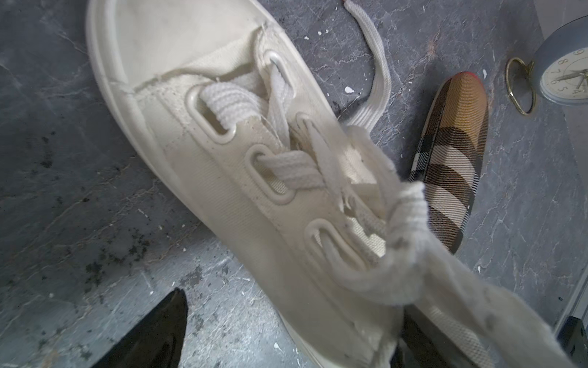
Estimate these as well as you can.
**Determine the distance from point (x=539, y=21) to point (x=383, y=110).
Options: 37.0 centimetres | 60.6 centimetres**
37.0 centimetres

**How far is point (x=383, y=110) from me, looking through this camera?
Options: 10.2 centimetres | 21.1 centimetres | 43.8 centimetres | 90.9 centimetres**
21.1 centimetres

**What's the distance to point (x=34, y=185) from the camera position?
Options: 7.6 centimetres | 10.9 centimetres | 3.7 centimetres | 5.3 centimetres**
10.9 centimetres

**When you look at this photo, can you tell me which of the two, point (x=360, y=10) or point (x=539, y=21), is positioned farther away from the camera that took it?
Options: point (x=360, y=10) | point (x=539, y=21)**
point (x=539, y=21)

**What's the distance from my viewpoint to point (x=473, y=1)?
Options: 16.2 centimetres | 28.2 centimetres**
28.2 centimetres

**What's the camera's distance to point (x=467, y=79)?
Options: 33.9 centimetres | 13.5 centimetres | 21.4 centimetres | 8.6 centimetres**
21.4 centimetres

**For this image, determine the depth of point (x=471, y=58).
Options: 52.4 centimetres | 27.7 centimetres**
27.7 centimetres

